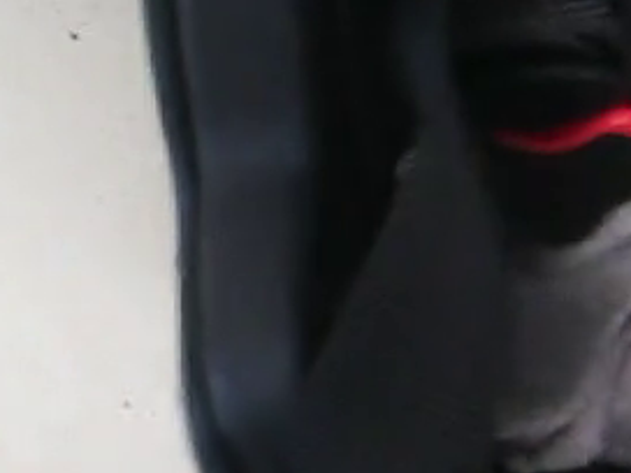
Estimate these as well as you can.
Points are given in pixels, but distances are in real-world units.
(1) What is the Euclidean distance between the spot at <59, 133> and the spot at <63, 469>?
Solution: Approximately 69mm.
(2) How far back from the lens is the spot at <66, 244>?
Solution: Approximately 242mm.
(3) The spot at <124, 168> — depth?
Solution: Approximately 241mm.
